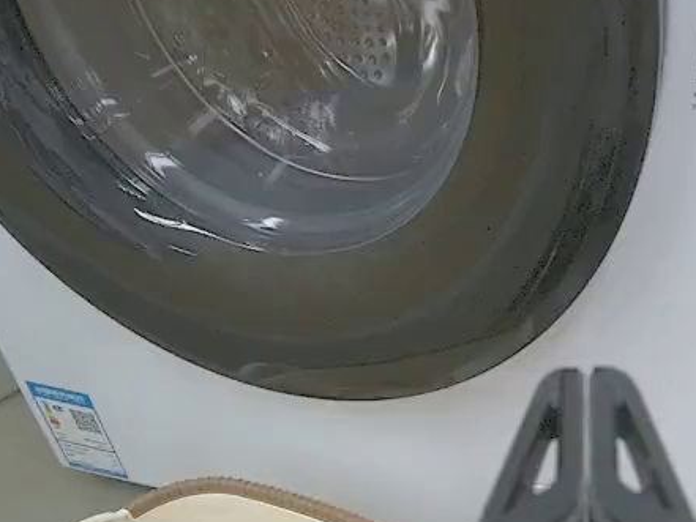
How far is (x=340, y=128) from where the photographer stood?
53.0 centimetres

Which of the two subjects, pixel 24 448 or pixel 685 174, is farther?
pixel 24 448

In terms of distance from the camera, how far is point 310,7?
500 millimetres

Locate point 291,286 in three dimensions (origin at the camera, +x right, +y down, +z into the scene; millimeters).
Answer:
(-34, 16, 534)

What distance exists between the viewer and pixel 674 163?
15.53 inches

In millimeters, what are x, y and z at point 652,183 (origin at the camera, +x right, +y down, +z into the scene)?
(163, -45, 406)

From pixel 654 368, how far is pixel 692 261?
0.09 m

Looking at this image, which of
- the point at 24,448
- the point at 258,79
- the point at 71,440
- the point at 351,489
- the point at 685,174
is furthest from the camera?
the point at 24,448

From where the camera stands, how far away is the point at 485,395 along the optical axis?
0.54 meters

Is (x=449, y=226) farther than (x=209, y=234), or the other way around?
(x=209, y=234)

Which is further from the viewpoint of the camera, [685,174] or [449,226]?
[449,226]

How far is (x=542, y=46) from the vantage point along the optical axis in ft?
1.19

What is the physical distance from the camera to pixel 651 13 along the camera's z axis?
321 mm

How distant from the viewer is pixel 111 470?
0.80 metres

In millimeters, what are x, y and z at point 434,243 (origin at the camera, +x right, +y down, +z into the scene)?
(50, -11, 461)

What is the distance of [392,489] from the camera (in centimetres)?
64.2

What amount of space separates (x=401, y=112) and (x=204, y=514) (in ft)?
1.10

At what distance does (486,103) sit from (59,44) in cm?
30.9

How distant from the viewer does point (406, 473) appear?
2.043 feet

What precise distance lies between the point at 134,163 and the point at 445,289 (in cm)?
24.8

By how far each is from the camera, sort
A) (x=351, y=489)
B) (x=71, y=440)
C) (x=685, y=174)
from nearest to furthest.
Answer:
(x=685, y=174) → (x=351, y=489) → (x=71, y=440)

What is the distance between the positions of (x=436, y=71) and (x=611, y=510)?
418 millimetres
